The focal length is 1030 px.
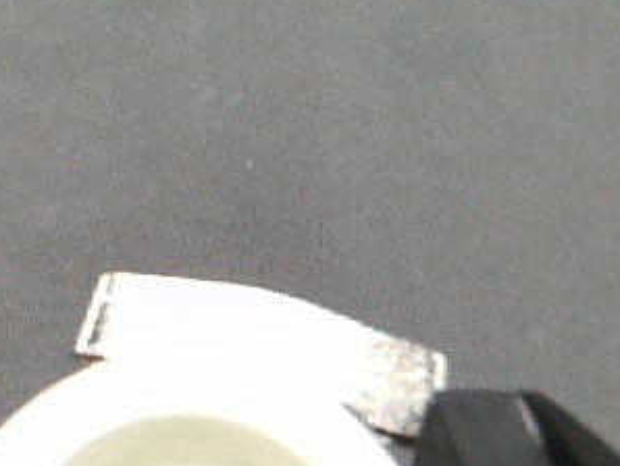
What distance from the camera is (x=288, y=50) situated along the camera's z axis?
608mm

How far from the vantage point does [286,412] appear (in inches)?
4.38

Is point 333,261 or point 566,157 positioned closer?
point 333,261

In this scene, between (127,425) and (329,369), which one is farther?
(329,369)

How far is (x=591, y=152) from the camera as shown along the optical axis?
1.951 feet

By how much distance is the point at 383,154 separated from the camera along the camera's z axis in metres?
0.574

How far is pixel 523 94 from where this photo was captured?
2.012 feet

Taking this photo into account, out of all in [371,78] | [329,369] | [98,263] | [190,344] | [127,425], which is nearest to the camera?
[127,425]

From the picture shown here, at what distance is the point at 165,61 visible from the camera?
1.935 ft

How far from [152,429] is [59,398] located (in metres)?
0.011

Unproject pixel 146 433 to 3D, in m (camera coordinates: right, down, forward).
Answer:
(-0.017, 0.021, 0.110)

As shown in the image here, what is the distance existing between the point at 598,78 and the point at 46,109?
32.1 cm

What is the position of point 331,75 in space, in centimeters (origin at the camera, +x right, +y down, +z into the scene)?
(1.3, -9.2, 60.2)

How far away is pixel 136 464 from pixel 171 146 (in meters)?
0.455

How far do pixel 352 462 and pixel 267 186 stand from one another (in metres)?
0.446

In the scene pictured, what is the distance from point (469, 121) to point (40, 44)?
25.0 cm

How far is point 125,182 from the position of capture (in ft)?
1.766

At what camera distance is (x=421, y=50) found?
62.3 cm

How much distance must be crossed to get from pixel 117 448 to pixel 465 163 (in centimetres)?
48.5

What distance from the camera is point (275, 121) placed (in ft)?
1.890

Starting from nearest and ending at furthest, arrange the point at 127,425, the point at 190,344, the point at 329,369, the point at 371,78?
the point at 127,425
the point at 190,344
the point at 329,369
the point at 371,78

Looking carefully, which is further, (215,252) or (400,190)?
(400,190)

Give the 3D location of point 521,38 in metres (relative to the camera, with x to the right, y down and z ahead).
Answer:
(0.126, -0.118, 0.640)
